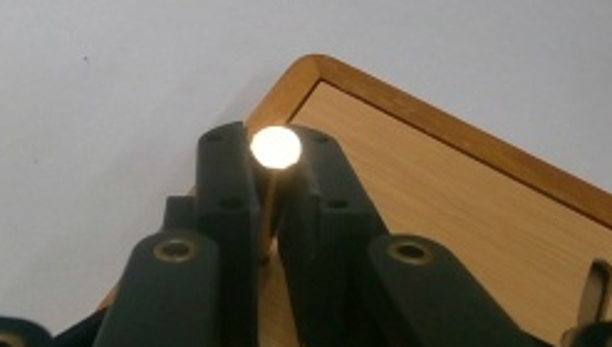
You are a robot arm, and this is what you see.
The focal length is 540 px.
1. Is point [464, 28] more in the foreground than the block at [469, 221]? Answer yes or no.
no
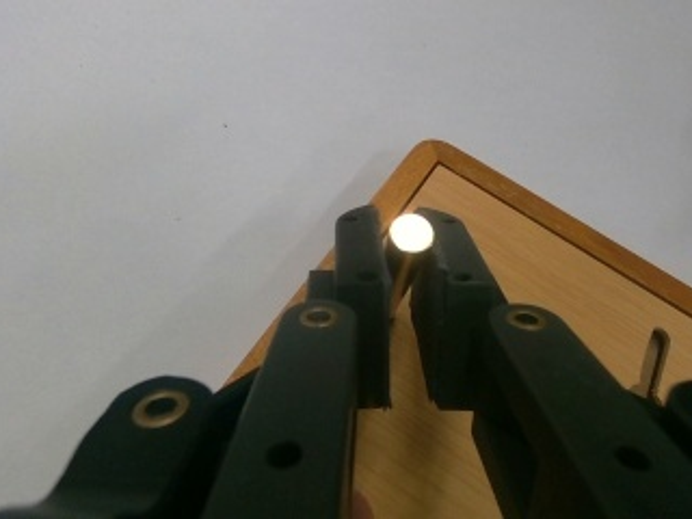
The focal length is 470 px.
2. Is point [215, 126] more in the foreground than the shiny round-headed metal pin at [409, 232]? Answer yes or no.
no
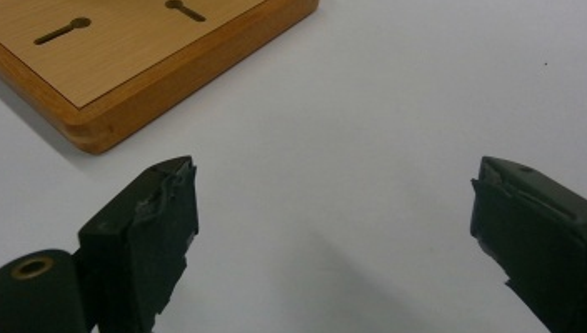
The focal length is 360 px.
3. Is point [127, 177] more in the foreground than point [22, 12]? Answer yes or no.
yes
